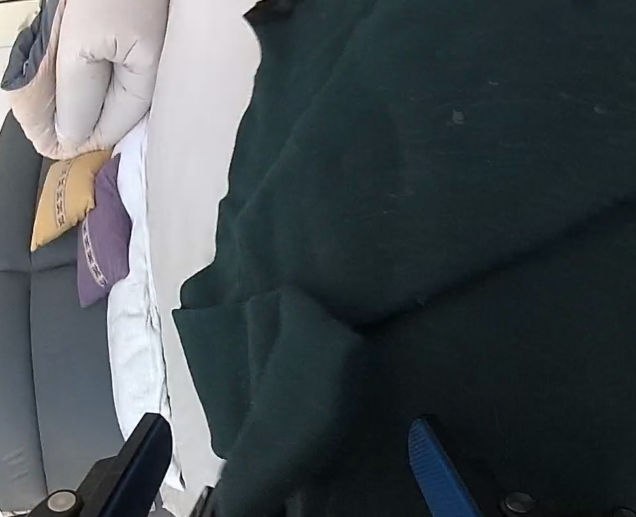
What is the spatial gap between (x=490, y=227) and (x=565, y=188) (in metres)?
0.030

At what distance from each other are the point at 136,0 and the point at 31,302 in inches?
49.45

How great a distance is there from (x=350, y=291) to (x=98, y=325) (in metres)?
1.551

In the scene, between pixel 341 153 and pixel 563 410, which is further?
pixel 341 153

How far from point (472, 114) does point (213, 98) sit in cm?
43.0

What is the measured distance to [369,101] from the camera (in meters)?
0.165

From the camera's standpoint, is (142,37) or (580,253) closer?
(580,253)

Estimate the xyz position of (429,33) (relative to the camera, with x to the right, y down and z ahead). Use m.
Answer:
(0.043, -0.087, 0.133)

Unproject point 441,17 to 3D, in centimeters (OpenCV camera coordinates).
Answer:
(4.7, -9.2, 12.7)

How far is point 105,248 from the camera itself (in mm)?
1232

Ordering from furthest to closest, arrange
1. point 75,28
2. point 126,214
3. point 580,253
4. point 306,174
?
point 126,214
point 75,28
point 306,174
point 580,253

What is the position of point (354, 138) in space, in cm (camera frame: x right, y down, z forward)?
(1.7, -5.4, 17.5)

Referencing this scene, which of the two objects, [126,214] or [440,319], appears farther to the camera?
[126,214]

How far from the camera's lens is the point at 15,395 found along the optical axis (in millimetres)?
1239

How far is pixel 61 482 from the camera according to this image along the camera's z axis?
1.205 m

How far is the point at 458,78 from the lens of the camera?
0.407 ft

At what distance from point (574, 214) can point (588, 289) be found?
2.1cm

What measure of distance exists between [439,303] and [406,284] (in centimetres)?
1.6

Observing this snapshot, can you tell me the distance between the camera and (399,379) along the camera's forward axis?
160 millimetres

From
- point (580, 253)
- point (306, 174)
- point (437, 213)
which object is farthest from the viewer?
point (306, 174)

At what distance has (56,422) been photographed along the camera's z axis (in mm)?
1271

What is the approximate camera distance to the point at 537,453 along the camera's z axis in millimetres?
102

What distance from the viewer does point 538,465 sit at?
101mm
